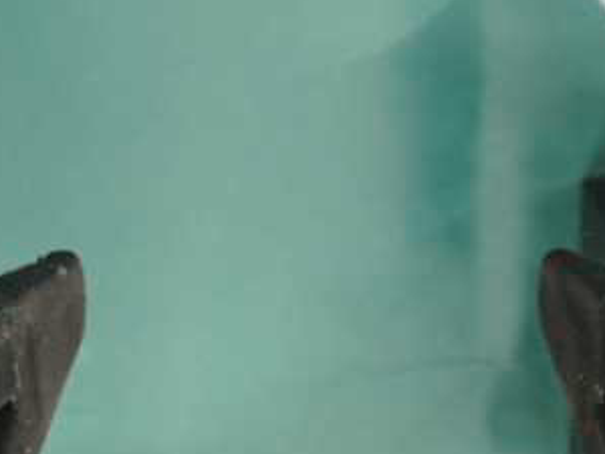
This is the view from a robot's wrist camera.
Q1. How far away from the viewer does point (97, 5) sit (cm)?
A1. About 36.3 cm from the camera.

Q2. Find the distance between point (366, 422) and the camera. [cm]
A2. Depth: 44.7 cm.

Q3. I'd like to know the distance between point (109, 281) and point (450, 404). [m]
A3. My estimate is 0.128 m.

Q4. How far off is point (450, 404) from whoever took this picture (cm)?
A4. Around 44.8 cm.

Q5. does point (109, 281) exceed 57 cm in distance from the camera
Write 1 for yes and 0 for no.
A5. 0

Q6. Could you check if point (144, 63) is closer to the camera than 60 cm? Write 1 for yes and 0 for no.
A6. 1

